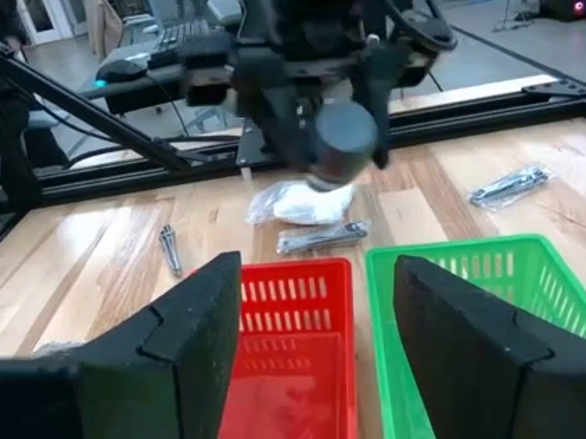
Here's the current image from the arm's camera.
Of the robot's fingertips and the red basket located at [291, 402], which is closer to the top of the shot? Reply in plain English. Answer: The robot's fingertips are closer to the top edge than the red basket located at [291, 402].
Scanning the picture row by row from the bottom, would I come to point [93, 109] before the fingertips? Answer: No.
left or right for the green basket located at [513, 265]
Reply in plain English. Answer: Measured against the claw, the green basket located at [513, 265] lies right.
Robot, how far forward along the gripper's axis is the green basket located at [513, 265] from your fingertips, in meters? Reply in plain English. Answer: The approach-axis offset between the TCP and the green basket located at [513, 265] is 0.159 meters.
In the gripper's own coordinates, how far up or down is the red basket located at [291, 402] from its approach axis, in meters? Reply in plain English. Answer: The up/down offset of the red basket located at [291, 402] from the tool axis, in the gripper frame, is 0.165 meters down.
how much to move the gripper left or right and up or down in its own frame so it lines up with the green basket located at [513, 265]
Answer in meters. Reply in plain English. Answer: In the gripper frame, pointing the fingers straight at the green basket located at [513, 265] calls for a shift of 0.144 meters to the right and 0.091 meters down.
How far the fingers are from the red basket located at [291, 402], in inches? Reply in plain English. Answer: The gap between the jaw tips and the red basket located at [291, 402] is about 8.0 inches.
